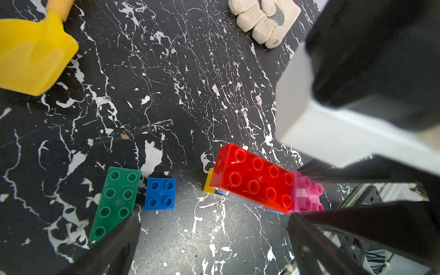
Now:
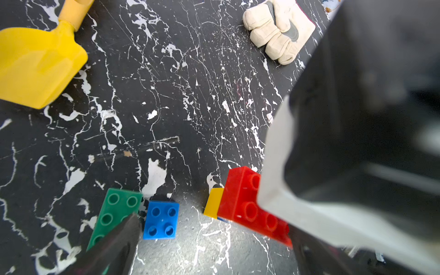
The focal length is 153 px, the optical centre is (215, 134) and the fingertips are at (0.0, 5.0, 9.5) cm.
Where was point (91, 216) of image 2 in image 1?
[95, 193]
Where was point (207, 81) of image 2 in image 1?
[197, 67]
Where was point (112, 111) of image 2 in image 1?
[106, 97]
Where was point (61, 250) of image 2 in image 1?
[70, 223]
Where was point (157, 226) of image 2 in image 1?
[156, 198]
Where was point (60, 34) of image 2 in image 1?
[49, 24]
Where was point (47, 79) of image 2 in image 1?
[41, 69]
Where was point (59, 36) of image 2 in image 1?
[48, 26]
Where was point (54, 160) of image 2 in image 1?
[55, 144]
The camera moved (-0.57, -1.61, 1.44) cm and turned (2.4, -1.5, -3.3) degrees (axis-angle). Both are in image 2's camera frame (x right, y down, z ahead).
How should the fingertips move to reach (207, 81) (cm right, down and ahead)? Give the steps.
Match in image 1: (197, 67)
Lens distortion: small
Without the rotation = (197, 67) rotated by (-2.4, 1.5, 3.3) degrees = (205, 74)
Shift in y = 74 − 81 = -7 px, too small to triangulate
Depth by eye ≈ 24.4 cm
Right of the camera ≈ -1.1 cm
Down from the camera ≈ -7.9 cm
Offset = (right, down, depth) − fingertips = (-1.1, -7.9, 24.4) − (0.0, 5.0, 9.5) = (-1.1, -12.9, 14.9) cm
Between the fingers? no
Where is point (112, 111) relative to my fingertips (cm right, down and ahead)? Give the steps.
Match in image 1: (106, 97)
Lens distortion: small, but non-square pixels can throw off triangulation
Depth by eye ≈ 17.8 cm
Right of the camera = (x − centre x) × depth ÷ focal length = (112 − 215) × 17.8 ÷ 153 = -12.0 cm
Down from the camera = (y − centre y) × depth ÷ focal length = (111 − 134) × 17.8 ÷ 153 = -2.7 cm
Offset = (right, down, depth) − fingertips = (-12.0, -2.7, 17.8) − (0.0, 5.0, 9.5) = (-12.0, -7.7, 8.3) cm
Between the fingers? no
